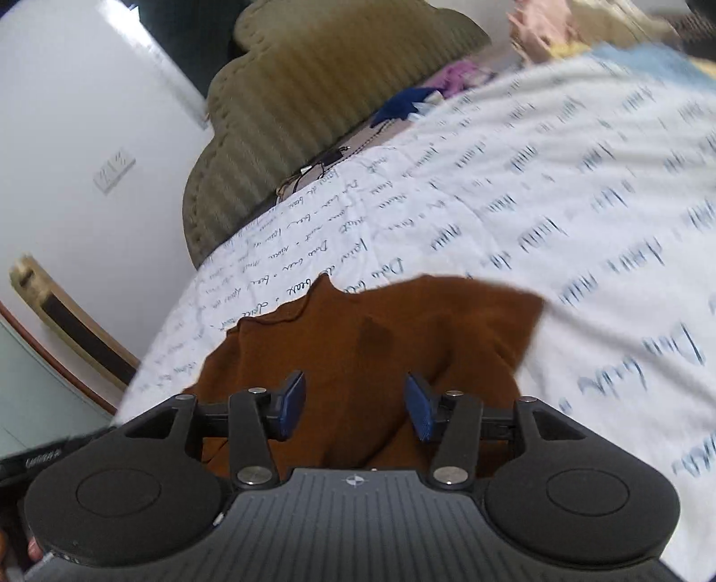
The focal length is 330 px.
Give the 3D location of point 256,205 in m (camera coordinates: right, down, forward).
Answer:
(-0.381, -0.366, 1.221)

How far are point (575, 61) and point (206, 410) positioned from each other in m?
0.64

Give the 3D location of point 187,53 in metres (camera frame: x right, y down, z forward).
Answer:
(-0.715, -1.057, 0.998)

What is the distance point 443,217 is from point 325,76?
1253 mm

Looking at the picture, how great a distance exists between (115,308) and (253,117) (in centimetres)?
92.7

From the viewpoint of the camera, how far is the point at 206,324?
48.9 centimetres

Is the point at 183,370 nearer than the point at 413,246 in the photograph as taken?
No

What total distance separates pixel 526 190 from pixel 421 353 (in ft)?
0.63

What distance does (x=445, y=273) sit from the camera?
0.866ft

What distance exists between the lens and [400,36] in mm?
1287

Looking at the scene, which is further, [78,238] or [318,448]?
[78,238]

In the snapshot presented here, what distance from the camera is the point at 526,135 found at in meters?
0.32

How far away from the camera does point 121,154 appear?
95.5cm

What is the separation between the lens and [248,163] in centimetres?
116.3

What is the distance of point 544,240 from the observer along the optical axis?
215 mm

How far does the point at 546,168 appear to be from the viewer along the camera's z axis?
0.861 feet

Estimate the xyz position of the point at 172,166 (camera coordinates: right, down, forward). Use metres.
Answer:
(-0.698, -0.513, 1.074)

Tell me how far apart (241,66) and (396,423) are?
1.40 m

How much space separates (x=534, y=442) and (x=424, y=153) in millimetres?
467

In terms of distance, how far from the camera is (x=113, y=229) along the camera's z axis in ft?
3.32

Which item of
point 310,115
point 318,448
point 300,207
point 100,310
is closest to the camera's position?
point 318,448

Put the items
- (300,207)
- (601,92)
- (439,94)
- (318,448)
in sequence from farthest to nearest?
(439,94) → (300,207) → (601,92) → (318,448)
